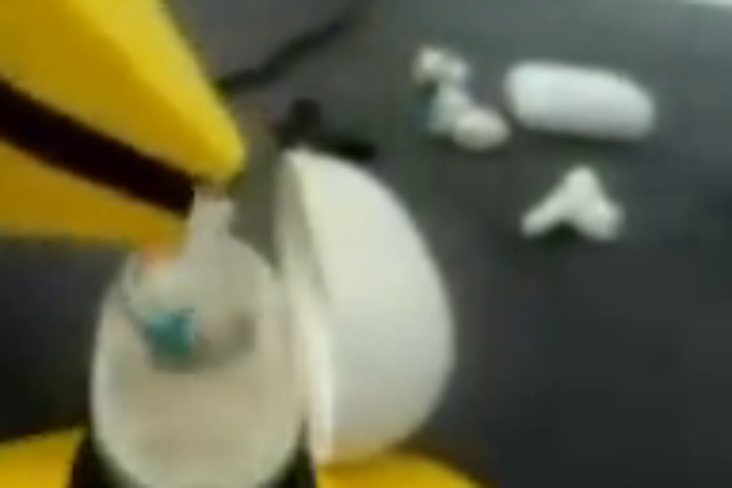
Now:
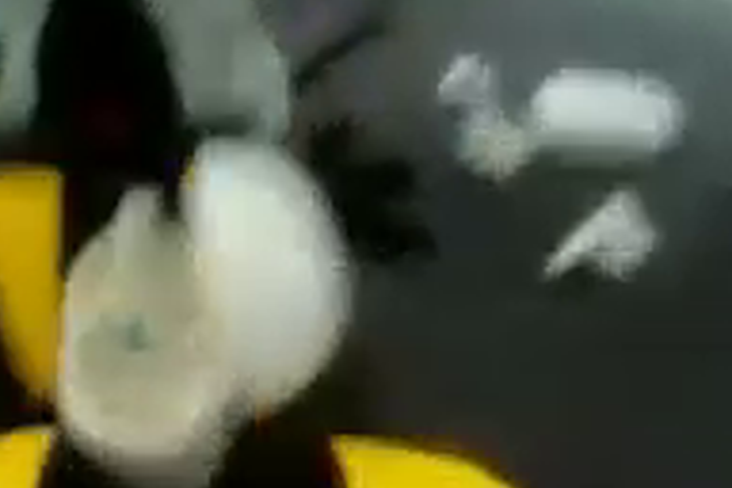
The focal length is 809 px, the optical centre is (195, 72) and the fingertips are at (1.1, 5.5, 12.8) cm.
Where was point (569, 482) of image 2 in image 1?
[542, 479]
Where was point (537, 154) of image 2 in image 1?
[511, 129]
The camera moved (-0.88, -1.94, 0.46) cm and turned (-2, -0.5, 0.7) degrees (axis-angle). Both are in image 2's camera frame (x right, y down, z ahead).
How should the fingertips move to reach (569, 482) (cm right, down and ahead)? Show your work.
Match in image 1: (542, 479)
Lens distortion: too large to triangulate
Depth: about 13.9 cm
Right of the camera: about 7.8 cm
Down from the camera: about 8.5 cm
From the fingertips = (right, down, depth) - fingertips = (7.8, 8.5, 13.9) - (1.1, 5.5, 12.8) = (6.7, 3.0, 1.1) cm
Between the fingers? no
